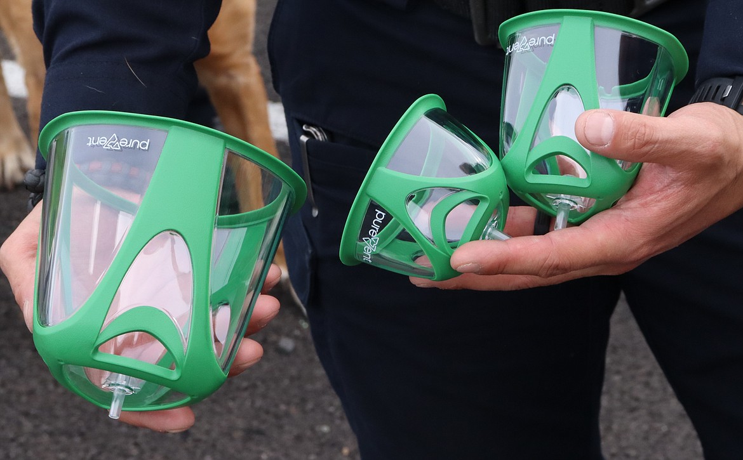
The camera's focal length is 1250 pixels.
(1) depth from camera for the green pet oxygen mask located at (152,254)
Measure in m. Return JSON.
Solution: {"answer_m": 0.596}
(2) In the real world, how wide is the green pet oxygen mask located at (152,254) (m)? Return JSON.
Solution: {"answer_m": 0.145}
